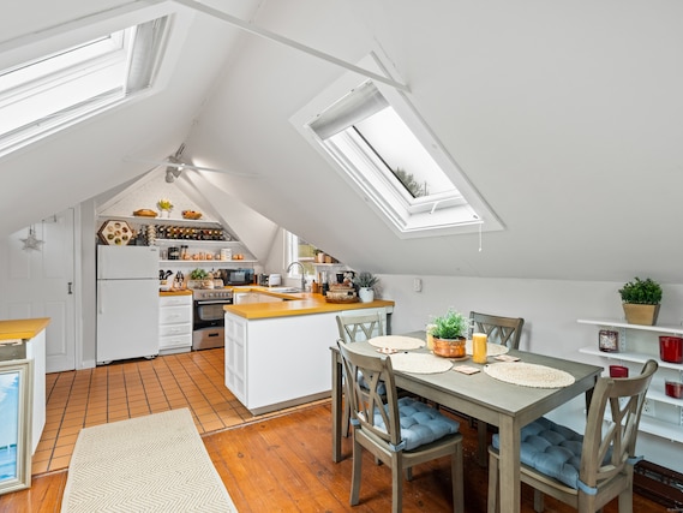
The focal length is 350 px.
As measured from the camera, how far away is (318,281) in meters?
4.72

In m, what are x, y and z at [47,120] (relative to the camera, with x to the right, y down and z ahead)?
(-1.28, -0.59, 1.47)

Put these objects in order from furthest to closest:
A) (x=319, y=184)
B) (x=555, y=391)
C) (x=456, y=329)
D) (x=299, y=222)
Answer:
(x=299, y=222) → (x=319, y=184) → (x=456, y=329) → (x=555, y=391)

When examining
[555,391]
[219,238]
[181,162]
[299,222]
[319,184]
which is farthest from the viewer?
[219,238]

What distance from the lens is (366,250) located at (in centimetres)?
354

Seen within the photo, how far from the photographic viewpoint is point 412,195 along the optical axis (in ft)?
9.24

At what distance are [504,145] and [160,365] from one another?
442cm

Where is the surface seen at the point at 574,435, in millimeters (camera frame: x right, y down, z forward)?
(1126, 868, 1764)

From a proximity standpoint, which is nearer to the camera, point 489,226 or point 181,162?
point 489,226

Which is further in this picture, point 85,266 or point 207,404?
point 85,266

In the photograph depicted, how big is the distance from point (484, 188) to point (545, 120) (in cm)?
56

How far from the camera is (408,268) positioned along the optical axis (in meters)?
3.47

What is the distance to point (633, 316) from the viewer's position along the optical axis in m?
2.06

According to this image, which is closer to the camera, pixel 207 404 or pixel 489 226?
pixel 489 226

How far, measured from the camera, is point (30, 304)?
374cm

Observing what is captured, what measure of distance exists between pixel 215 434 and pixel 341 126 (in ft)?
7.86

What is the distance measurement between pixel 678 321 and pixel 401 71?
2051mm

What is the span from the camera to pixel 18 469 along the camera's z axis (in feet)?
6.36

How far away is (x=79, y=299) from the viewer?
4.02 meters

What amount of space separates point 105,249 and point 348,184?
338 centimetres

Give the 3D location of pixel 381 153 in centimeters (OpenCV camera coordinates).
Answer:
(30, -78, 269)

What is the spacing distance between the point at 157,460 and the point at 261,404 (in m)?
0.87

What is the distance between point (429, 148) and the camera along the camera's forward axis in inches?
76.8
